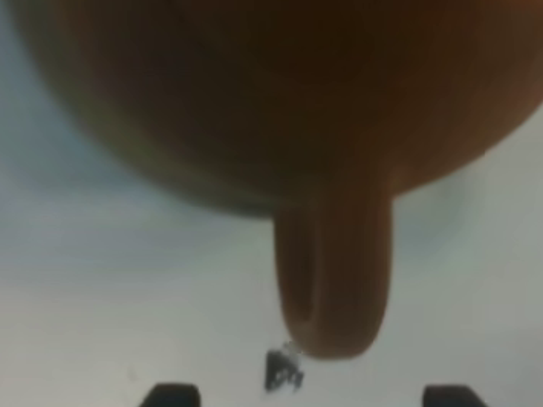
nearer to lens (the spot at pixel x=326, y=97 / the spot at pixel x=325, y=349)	the spot at pixel x=326, y=97
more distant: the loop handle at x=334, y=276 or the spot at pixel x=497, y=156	the spot at pixel x=497, y=156
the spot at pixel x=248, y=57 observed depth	11.9 cm
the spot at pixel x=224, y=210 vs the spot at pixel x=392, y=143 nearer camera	the spot at pixel x=392, y=143
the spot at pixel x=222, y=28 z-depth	11.8 cm
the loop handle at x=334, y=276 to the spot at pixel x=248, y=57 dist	3.3 cm
